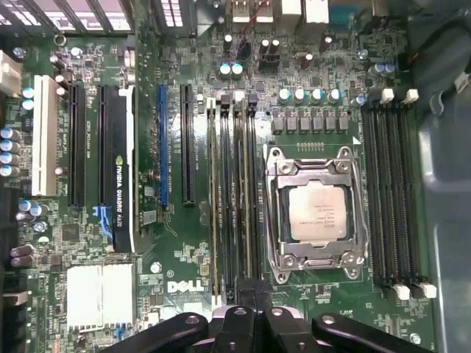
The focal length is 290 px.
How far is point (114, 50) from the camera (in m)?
0.23
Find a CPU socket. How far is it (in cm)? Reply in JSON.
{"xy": [314, 215], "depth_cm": 21.8}
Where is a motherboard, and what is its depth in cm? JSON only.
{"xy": [175, 168], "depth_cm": 22.1}
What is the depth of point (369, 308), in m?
0.22
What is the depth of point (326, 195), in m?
0.22
